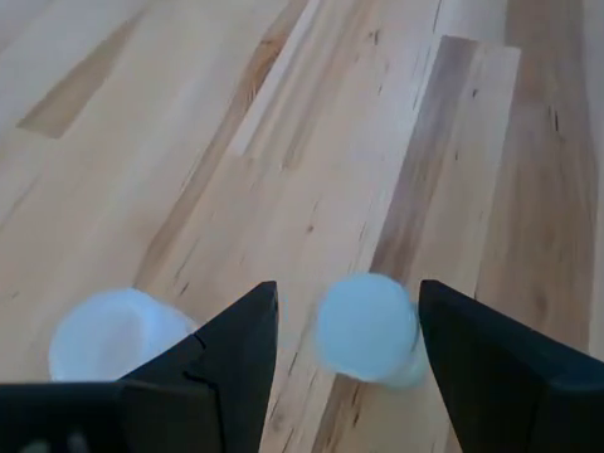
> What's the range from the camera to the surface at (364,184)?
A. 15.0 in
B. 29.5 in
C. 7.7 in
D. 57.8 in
C.
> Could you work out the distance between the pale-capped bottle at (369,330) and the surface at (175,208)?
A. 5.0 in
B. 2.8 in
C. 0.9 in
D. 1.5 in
A.
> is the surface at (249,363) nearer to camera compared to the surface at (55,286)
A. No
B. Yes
B.
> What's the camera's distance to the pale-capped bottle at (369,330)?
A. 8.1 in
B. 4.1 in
B.
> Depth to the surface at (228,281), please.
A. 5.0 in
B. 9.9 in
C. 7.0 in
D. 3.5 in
C.
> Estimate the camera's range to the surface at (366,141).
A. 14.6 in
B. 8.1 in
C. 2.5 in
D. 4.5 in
B.
